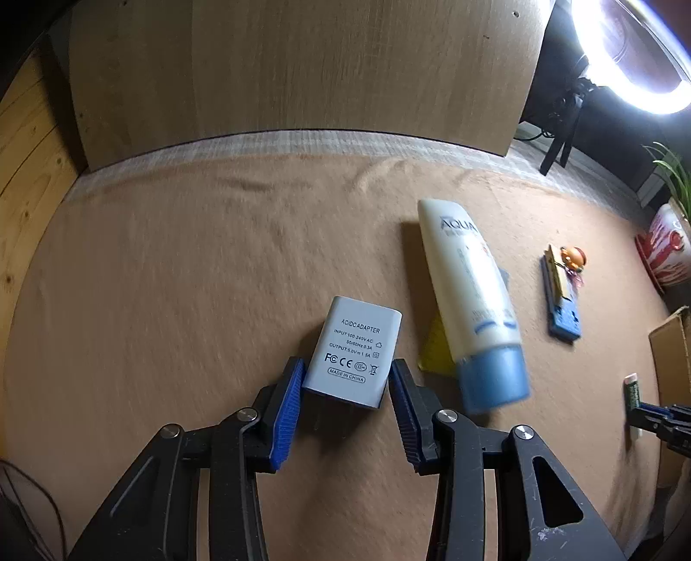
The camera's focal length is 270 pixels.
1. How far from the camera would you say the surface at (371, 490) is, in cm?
About 10.5cm
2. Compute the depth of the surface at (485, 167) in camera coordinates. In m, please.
About 0.256m
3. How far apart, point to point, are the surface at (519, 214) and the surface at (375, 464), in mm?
About 253mm
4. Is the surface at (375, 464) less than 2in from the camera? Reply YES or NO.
NO
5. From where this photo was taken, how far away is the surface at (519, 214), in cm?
About 21.8cm
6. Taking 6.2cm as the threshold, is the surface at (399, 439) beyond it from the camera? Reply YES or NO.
YES
